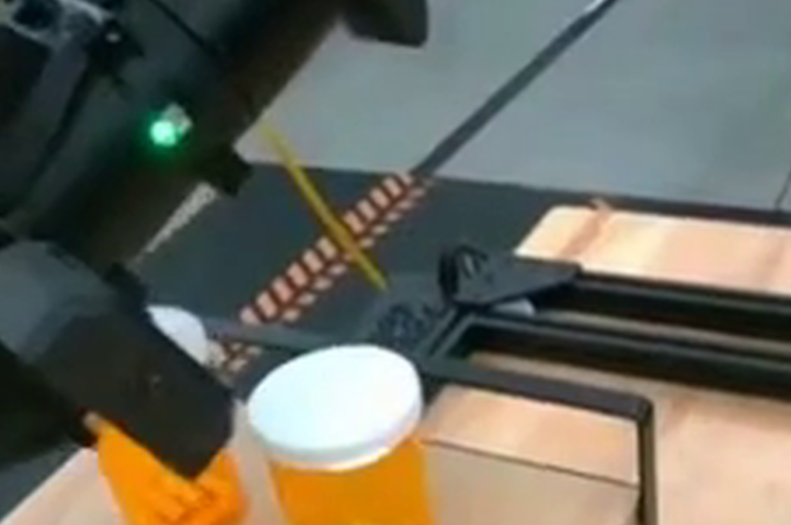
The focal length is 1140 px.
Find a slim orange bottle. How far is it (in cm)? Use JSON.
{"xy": [334, 407], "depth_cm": 28.8}
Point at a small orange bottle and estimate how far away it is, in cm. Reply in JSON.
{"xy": [180, 512], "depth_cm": 34.7}
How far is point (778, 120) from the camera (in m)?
2.75
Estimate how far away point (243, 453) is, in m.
0.39
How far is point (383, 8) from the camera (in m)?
0.31
